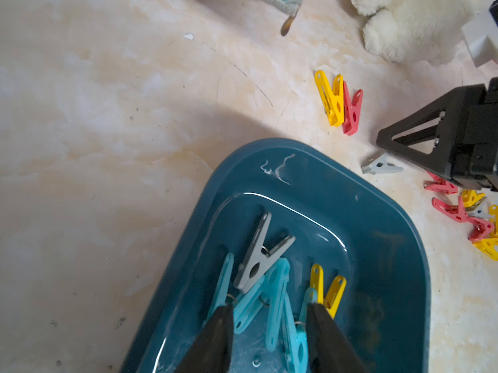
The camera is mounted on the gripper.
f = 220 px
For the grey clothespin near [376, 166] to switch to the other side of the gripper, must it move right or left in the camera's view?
left
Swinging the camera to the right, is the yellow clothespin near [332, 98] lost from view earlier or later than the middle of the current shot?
later
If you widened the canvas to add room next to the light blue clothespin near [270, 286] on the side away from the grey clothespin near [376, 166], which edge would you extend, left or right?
left
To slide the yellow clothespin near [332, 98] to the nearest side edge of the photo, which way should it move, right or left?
right
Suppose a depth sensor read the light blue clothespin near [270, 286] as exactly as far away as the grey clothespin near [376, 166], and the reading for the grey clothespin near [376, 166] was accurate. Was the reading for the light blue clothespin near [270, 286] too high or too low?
too high
